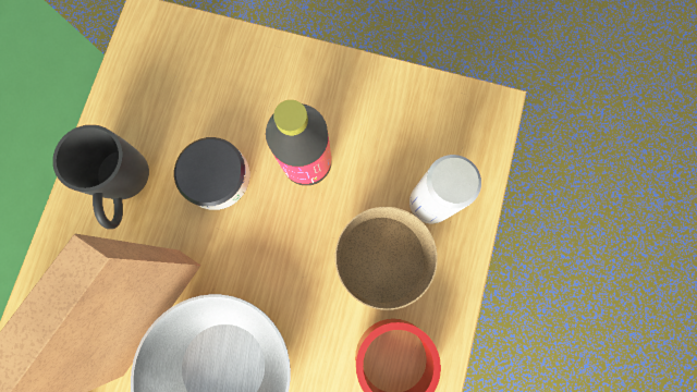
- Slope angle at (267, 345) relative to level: 42 degrees
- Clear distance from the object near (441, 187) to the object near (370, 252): 0.4 inches
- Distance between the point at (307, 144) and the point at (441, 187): 5.3 inches
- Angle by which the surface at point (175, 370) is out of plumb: 51 degrees
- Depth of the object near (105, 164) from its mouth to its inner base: 3.0 inches
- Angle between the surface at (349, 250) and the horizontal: 0 degrees
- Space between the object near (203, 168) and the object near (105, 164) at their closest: 1.6 inches
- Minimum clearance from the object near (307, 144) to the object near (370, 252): 2.7 inches
